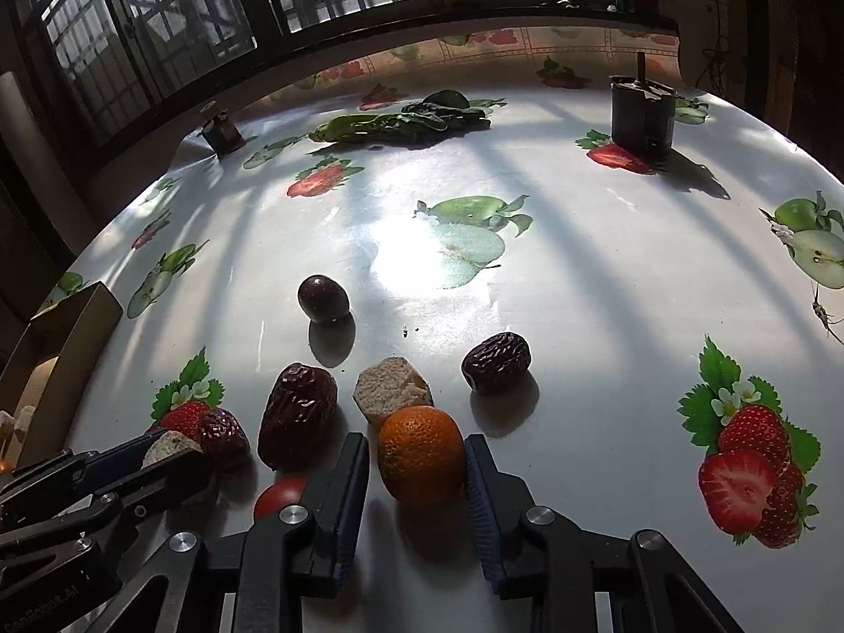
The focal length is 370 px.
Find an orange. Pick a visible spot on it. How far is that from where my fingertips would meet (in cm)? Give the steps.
Where the fingertips would meet: pixel (414, 449), depth ≈ 12.9 cm
Orange: pixel (418, 443), depth ≈ 10.6 cm
Ahead = object depth − fingertip depth = 10.6 − 12.9 = -2.3 cm
Right of the fingertips ≈ 0.1 cm
Down from the fingertips ≈ -0.8 cm
Total distance = √(ahead² + right² + down²) = √((-2.3)² + 0.1² + (-0.8)²) = 2.4 cm
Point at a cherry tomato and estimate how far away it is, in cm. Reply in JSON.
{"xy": [284, 493], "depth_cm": 11.0}
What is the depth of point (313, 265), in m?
0.223
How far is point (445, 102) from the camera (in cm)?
32.4
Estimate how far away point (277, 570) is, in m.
0.060
